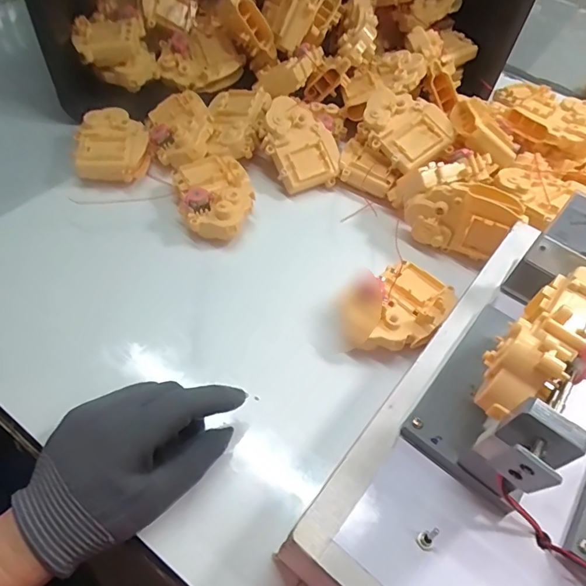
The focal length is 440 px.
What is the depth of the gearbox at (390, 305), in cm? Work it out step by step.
Opposite edges: (338, 302), (456, 302)
Actual size: about 10.0 cm
Size in pixels = 456 - 338 = 118 px
Depth = focal length * actual size / size in pixels = 440 * 10.0 / 118 = 37.3 cm
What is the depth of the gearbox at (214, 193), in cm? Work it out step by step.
Opposite edges: (214, 154), (214, 240)
Actual size: about 8.4 cm
Size in pixels = 240 - 154 = 86 px
Depth = focal length * actual size / size in pixels = 440 * 8.4 / 86 = 43.0 cm
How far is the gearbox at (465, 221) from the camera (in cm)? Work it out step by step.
Opposite edges: (405, 202), (508, 232)
Actual size: about 10.1 cm
Size in pixels = sqrt((508 - 405)^2 + (232 - 202)^2) = 107 px
Depth = focal length * actual size / size in pixels = 440 * 10.1 / 107 = 41.5 cm
